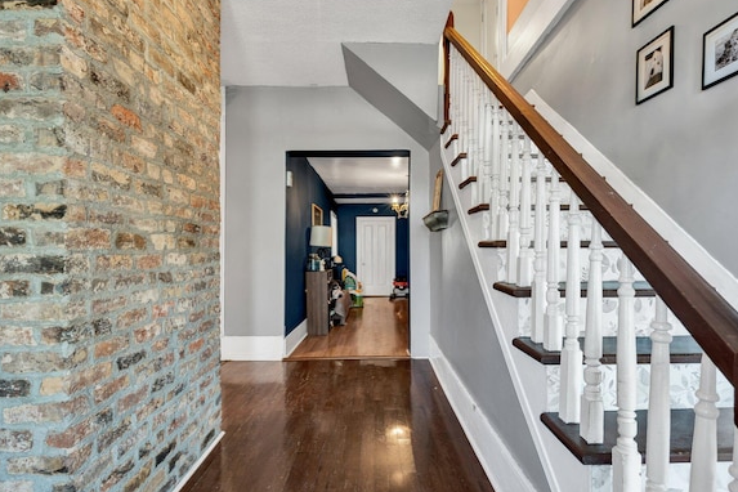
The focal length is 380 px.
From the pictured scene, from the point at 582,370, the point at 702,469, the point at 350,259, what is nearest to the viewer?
the point at 702,469

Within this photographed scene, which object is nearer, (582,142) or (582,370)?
(582,370)

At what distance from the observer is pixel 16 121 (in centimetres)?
115

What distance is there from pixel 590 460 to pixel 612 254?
3.27 feet

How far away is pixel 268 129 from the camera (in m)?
3.90

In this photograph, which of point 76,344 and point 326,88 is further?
point 326,88

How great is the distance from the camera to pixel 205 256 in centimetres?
202

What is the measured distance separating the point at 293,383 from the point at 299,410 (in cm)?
57

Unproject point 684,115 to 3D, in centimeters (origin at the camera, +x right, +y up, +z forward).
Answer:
(127, 53, 150)

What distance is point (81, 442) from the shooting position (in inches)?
46.2

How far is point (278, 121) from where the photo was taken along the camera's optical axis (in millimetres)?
3892

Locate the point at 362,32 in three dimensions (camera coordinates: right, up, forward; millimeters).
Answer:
(-47, 1677, 3008)

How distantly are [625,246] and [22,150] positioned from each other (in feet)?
5.41

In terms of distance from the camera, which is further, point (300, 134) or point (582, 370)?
point (300, 134)

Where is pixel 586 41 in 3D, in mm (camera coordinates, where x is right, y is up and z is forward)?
(1279, 1195, 2210)

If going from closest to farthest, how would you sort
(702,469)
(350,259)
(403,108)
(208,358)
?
(702,469)
(208,358)
(403,108)
(350,259)

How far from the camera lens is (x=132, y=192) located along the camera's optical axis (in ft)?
4.73

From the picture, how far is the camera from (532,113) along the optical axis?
1.39m

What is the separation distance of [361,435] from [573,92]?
247 centimetres

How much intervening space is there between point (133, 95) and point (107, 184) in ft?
1.26

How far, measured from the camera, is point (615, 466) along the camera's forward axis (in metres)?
0.87

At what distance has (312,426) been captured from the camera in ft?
7.62

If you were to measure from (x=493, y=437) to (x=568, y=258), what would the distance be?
1.10 meters
